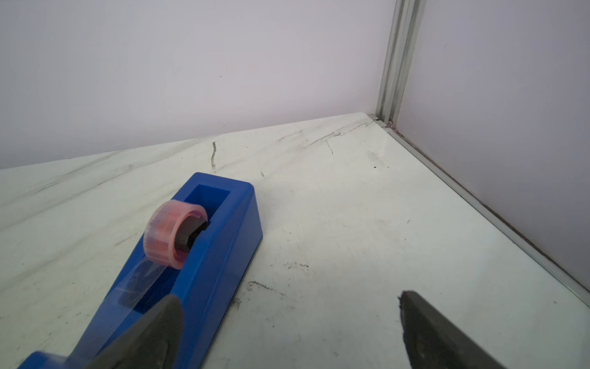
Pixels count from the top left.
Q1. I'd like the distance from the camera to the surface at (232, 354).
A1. 15.9 cm

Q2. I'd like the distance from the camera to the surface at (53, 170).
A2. 30.8 cm

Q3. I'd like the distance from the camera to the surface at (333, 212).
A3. 25.0 cm

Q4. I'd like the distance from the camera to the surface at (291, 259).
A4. 21.1 cm

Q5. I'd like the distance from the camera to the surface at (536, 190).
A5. 23.6 cm

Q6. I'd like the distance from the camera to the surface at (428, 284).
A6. 19.5 cm

